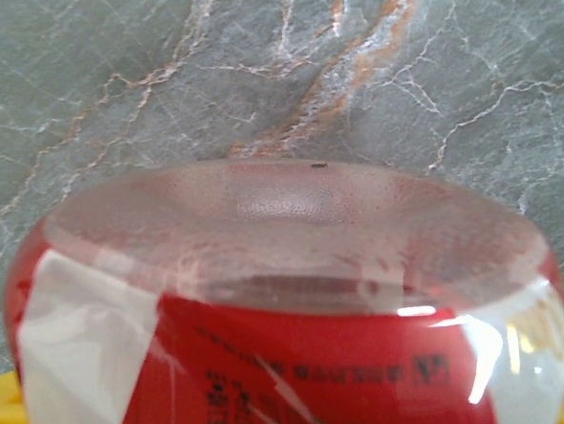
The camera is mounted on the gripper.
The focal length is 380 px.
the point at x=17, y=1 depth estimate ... 9.0 centimeters
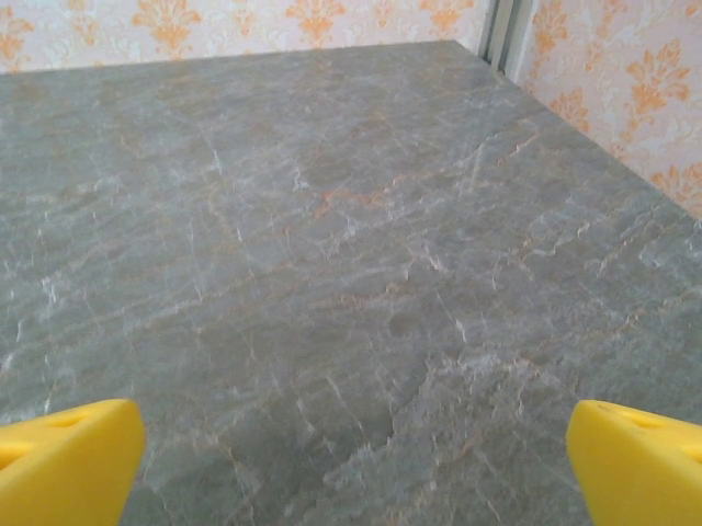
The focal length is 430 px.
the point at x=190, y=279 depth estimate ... 20.8 centimeters
